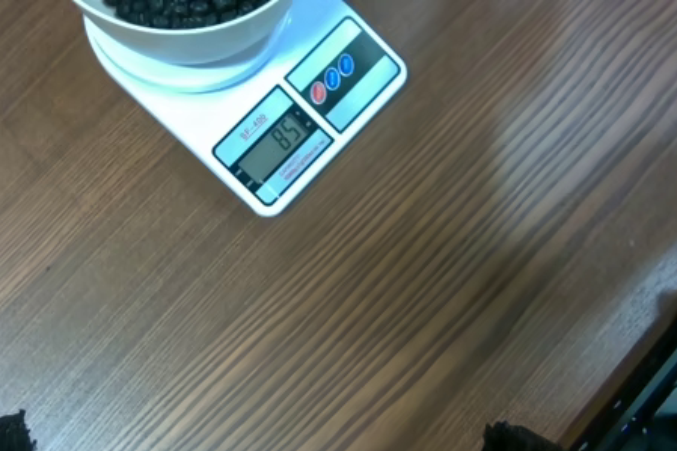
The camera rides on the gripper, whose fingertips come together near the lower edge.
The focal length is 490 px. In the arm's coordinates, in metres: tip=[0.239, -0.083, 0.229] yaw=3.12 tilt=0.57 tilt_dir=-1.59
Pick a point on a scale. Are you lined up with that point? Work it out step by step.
Scale: at (266, 110)
Spot straight below the gripper: (267, 362)
Offset right in the picture ≈ -0.004 m
Offset up in the picture ≈ 0.170 m
Picture right, in the arm's axes = (cos(yaw), sin(yaw)) = (cos(3.12), sin(3.12)) = (-1.000, 0.022)
Picture up, in the arm's axes = (-sin(yaw), cos(yaw)) = (-0.022, -1.000)
Move = offset right · picture right + offset up · picture up = -0.004 · (-1.000, 0.022) + 0.170 · (-0.022, -1.000) = (0.000, -0.170) m
Goal = tip + move = (0.239, -0.083) + (0.000, -0.170) = (0.239, -0.253) m
Distance to move = √(0.000² + (-0.170)²) = 0.170 m
Lined up (within 0.02 m)? 0.170 ≥ 0.02, so no
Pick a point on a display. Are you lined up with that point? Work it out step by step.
Display: at (287, 134)
Spot straight below the gripper: (267, 362)
Offset right in the picture ≈ 0.011 m
Offset up in the picture ≈ 0.154 m
Picture right, in the arm's axes = (cos(yaw), sin(yaw)) = (cos(3.12), sin(3.12)) = (-1.000, 0.022)
Picture up, in the arm's axes = (-sin(yaw), cos(yaw)) = (-0.022, -1.000)
Move = offset right · picture right + offset up · picture up = 0.011 · (-1.000, 0.022) + 0.154 · (-0.022, -1.000) = (-0.014, -0.154) m
Goal = tip + move = (0.239, -0.083) + (-0.014, -0.154) = (0.225, -0.237) m
Distance to move = √((-0.014)² + (-0.154)²) = 0.155 m
Lined up (within 0.02 m)? 0.155 ≥ 0.02, so no
